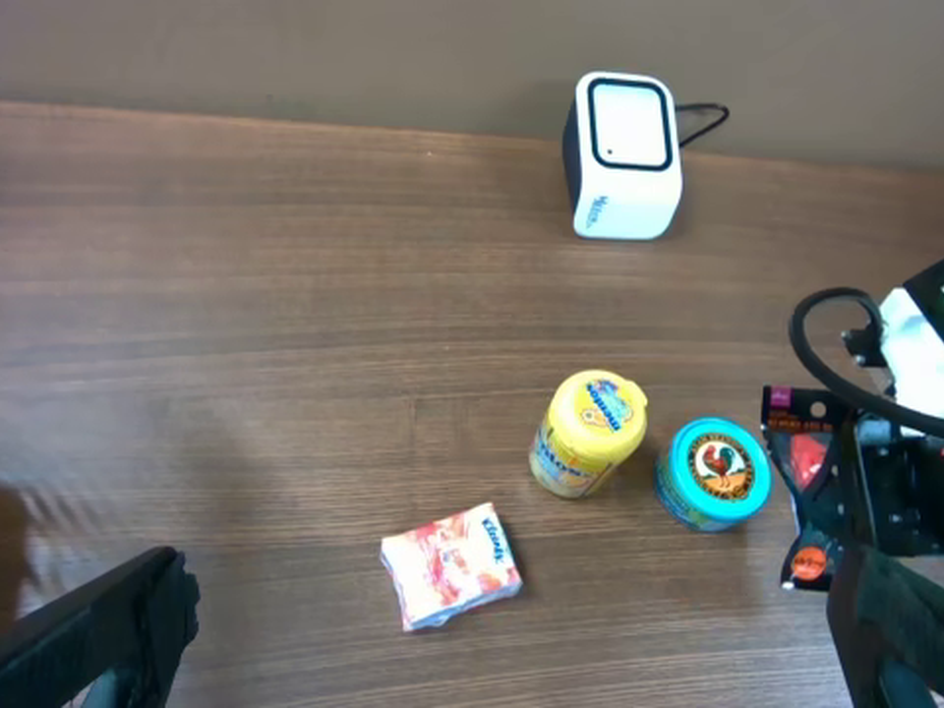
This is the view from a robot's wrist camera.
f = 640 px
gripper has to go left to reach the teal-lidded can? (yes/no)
No

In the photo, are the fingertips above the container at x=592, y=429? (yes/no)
No

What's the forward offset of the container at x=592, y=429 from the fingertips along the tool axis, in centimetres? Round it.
24 cm

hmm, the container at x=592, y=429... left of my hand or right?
Right

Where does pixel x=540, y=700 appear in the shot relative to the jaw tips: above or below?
Below

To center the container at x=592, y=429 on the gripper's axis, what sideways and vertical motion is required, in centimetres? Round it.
Right 5 cm; down 13 cm

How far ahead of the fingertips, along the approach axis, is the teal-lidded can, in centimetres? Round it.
27 cm

